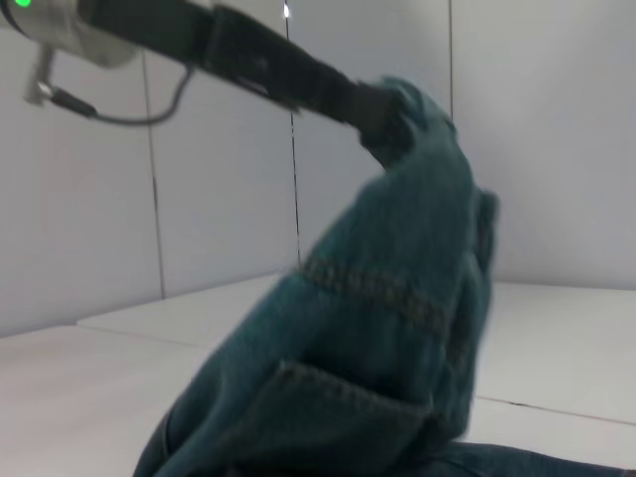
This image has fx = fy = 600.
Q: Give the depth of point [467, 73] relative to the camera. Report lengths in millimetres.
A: 1102 mm
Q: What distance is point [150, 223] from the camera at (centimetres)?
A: 103.3 cm
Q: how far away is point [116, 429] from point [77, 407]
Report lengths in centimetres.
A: 7.9 cm
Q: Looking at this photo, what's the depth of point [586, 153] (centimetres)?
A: 101.6 cm
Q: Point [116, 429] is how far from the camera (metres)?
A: 0.499 m
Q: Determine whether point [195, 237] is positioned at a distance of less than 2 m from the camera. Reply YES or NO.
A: YES
